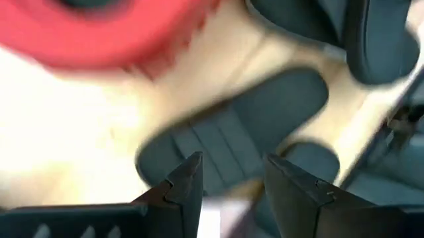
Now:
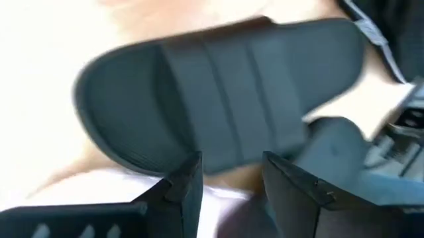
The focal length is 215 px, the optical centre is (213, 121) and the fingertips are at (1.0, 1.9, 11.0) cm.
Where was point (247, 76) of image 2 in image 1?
[217, 139]
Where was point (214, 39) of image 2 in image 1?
[196, 123]
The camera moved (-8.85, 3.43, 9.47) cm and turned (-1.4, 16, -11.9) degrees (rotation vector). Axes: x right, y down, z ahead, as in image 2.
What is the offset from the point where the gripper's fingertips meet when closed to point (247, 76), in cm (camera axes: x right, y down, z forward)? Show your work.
Match in image 1: (217, 139)
Lens distortion: small
Corrected for the turn = (217, 139) rotated by (1.4, -16, 11.9) degrees = (153, 128)
Disparity in x = 153 - 247 = -94 px
Pixels from centre = 153 - 213 = -60 px
Depth = (focal length * move right - pixels from centre * move ahead) / disparity = (215 * (-8.85) - (-60) * 9.47) / (-94) = (-1902.75 - (-568.2)) / (-94) = -1334.55 / (-94) = 14.2 cm
Right of the camera = (x - centre x) * depth / focal length = (247 - 213) * 14.2 / 215 = 2.2 cm
Down from the camera = (y - centre y) * depth / focal length = (76 - 121) * 14.2 / 215 = -3.0 cm
From the fingertips = (right, down, depth) - fingertips = (2.2, -3.0, 14.2) - (1.0, 1.9, 11.0) = (1.2, -4.9, 3.2) cm
Between the fingers? no
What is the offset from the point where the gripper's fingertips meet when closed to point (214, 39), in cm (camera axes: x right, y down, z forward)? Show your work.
Match in image 1: (196, 123)
Lens distortion: small
Corrected for the turn = (196, 123) rotated by (1.4, -16, 11.9) degrees = (133, 107)
Disparity in x = 133 - 214 = -81 px
Pixels from centre = 133 - 213 = -80 px
Depth = (focal length * move right - pixels from centre * move ahead) / disparity = (215 * (-8.85) - (-80) * 9.47) / (-81) = (-1902.75 - (-757.6)) / (-81) = -1145.15 / (-81) = 14.1 cm
Right of the camera = (x - centre x) * depth / focal length = (214 - 213) * 14.1 / 215 = 0.1 cm
Down from the camera = (y - centre y) * depth / focal length = (39 - 121) * 14.1 / 215 = -5.4 cm
From the fingertips = (right, down, depth) - fingertips = (0.1, -5.4, 14.1) - (1.0, 1.9, 11.0) = (-0.9, -7.3, 3.1) cm
Between the fingers? no
